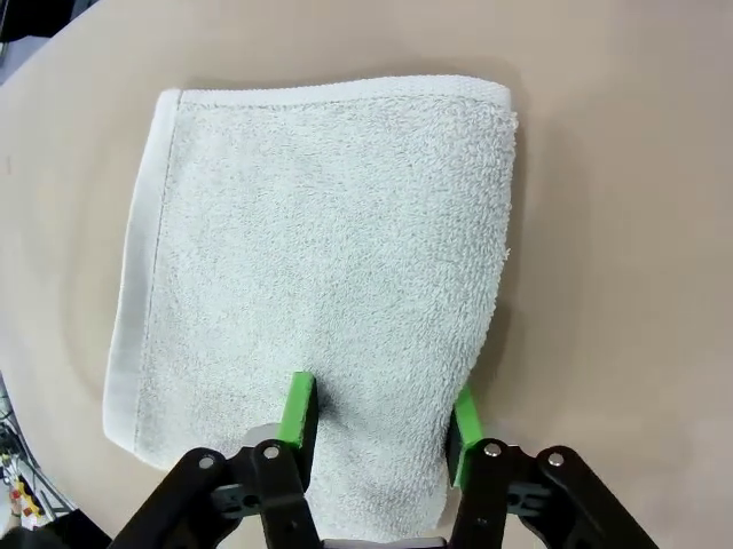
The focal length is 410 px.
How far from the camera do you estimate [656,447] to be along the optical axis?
12.5 centimetres

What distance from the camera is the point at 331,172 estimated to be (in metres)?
0.13

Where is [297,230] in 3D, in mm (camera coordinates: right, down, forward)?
(-24, -18, 141)

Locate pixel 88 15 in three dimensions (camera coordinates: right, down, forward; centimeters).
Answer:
(-20.2, -19.4, 20.4)

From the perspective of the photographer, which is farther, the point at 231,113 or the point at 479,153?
the point at 231,113

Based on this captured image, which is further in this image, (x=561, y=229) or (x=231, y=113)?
(x=231, y=113)

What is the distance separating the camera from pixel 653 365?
120 mm

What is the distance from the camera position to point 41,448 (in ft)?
1.58

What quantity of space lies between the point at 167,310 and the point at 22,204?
292mm

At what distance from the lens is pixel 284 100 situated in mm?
143

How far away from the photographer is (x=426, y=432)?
130mm

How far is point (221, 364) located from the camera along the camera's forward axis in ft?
0.54

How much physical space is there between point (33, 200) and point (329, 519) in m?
0.36

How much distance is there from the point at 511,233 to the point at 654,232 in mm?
50

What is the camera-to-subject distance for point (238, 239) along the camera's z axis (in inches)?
5.99

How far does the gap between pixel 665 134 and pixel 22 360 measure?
2.109ft

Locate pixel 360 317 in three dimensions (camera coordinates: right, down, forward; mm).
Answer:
(-3, 11, 135)

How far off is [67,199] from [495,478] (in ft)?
1.06

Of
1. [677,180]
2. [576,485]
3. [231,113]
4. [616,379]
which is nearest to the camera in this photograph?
[576,485]

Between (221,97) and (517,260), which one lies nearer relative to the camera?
(517,260)

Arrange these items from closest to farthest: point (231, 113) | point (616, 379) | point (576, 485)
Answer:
point (576, 485) < point (616, 379) < point (231, 113)

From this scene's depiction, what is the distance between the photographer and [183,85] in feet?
0.58

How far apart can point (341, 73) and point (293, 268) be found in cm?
7.6
